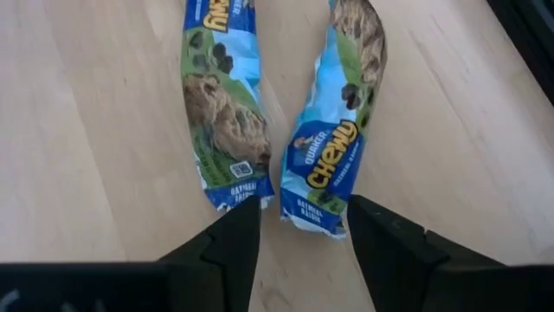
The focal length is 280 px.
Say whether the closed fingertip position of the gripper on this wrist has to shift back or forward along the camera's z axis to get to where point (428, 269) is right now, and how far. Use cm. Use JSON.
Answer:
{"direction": "back", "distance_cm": 5.1}

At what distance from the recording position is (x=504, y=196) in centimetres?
15.5

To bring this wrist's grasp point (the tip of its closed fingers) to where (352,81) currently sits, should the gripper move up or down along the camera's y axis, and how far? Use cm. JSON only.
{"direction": "up", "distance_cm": 5.4}

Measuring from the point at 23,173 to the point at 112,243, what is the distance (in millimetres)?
52

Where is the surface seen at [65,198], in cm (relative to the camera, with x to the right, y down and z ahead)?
(-9.7, 1.9, 12.6)

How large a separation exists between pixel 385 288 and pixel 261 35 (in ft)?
0.460

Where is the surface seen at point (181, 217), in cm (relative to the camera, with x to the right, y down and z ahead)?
(-4.6, 2.8, 13.1)

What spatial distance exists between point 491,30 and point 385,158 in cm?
12.0

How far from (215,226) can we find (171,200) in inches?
2.61

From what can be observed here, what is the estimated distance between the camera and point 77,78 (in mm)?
140

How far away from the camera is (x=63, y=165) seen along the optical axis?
13.0cm

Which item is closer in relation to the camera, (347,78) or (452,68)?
(347,78)

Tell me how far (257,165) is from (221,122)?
24mm

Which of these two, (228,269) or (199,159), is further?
(199,159)

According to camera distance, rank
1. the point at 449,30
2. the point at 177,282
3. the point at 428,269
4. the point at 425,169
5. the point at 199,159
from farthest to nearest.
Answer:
1. the point at 449,30
2. the point at 425,169
3. the point at 199,159
4. the point at 428,269
5. the point at 177,282

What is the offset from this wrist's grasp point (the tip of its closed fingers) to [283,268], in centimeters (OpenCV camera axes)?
(-0.8, 3.4, 2.2)

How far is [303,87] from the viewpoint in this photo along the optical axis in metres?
0.155

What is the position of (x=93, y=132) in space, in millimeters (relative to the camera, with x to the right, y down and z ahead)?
(-90, -12, 135)

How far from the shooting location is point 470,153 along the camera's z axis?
0.159 m

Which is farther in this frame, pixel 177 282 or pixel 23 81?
pixel 23 81

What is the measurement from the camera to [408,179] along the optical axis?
0.492ft

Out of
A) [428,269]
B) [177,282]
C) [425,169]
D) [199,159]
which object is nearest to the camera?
[177,282]

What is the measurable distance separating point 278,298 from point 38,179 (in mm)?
122

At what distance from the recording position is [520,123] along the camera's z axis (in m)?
0.168

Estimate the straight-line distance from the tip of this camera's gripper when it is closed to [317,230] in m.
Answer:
0.017

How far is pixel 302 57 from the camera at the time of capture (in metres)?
0.160

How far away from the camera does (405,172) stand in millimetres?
151
